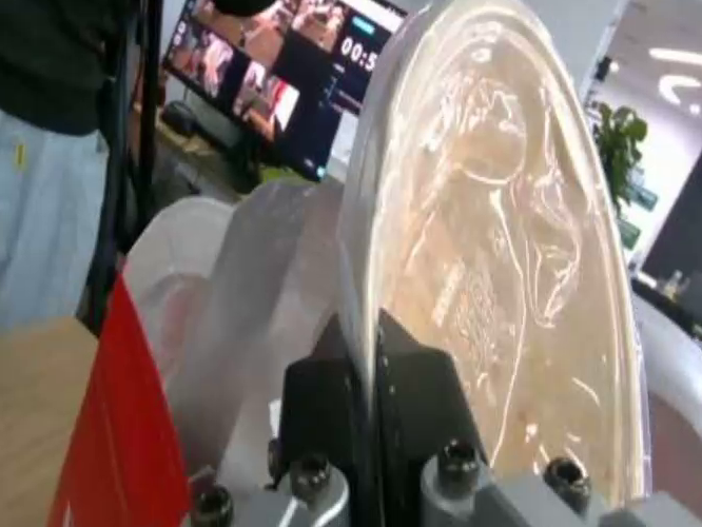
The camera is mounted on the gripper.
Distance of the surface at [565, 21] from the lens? It's about 4.45 m away.
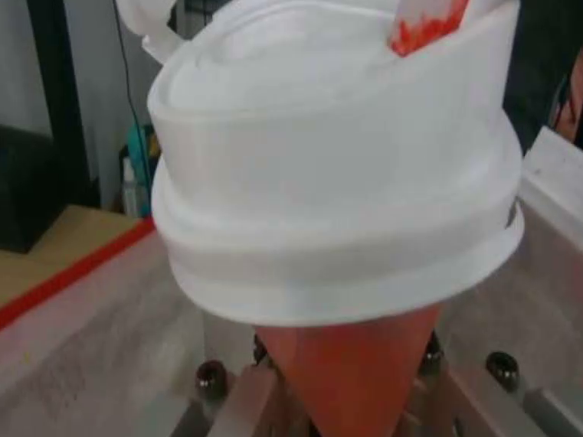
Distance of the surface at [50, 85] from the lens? It's about 0.70 m away.
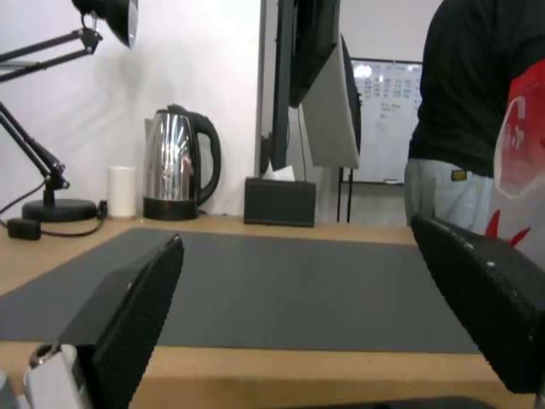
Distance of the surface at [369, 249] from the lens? It's about 0.60 m away.
